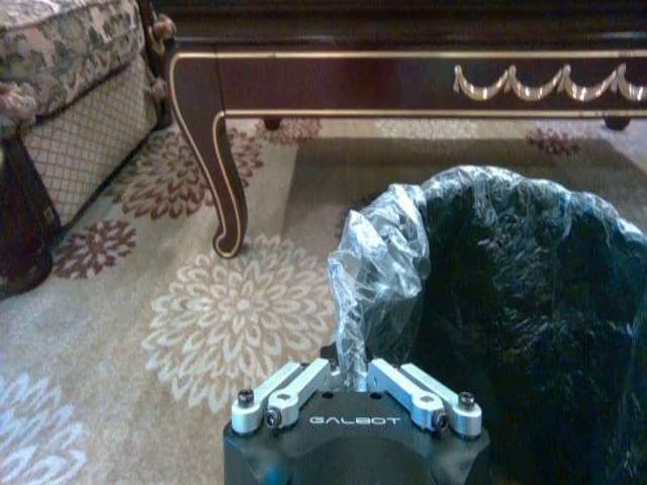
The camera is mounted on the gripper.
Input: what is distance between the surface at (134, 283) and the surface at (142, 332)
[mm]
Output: They're about 154 mm apart.
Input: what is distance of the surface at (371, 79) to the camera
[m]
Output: Maybe 0.707 m.
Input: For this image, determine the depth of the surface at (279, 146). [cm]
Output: 136.2 cm, roughly.
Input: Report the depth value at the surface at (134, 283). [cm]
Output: Looks like 88.1 cm.
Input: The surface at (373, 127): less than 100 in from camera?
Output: Yes
